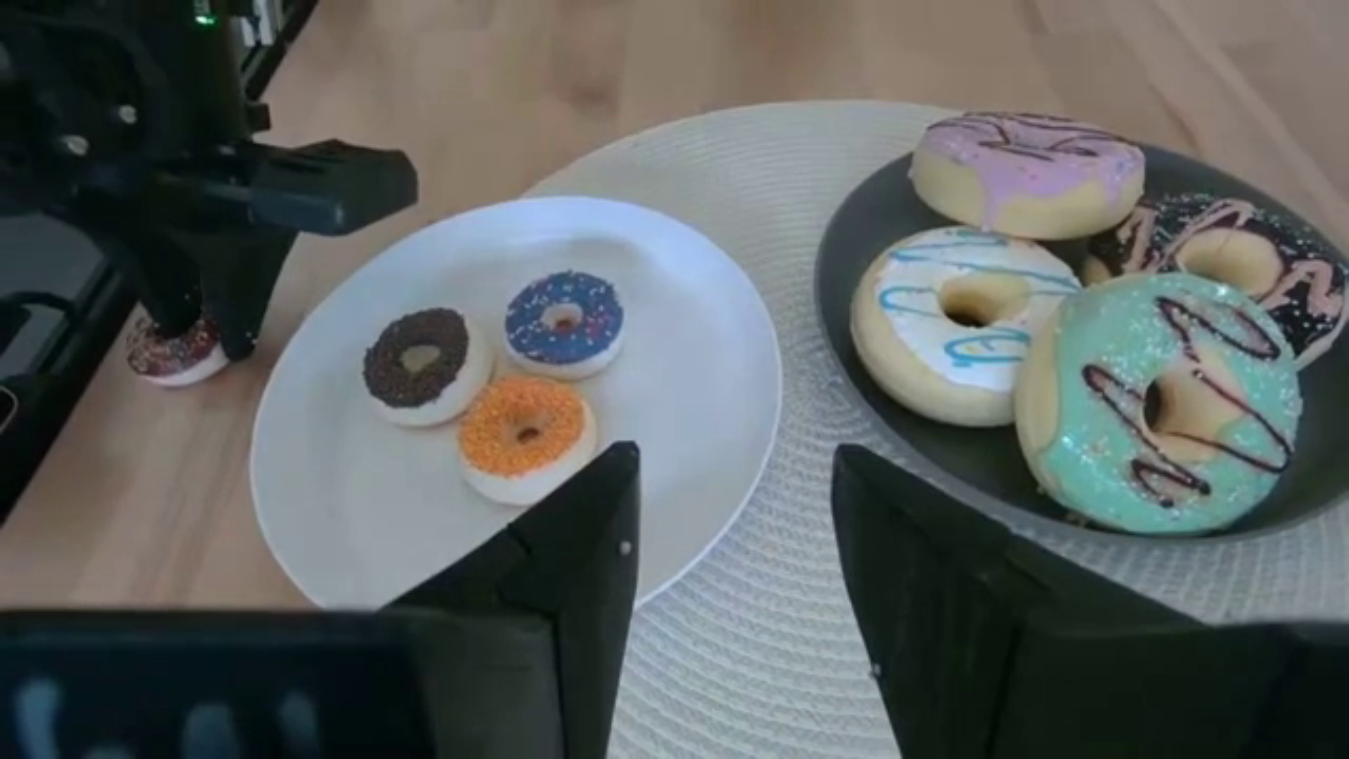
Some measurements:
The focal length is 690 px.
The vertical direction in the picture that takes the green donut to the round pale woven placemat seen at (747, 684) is down.
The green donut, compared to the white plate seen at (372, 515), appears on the right side in the image.
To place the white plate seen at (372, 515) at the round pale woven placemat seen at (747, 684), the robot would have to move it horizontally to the right in the image.
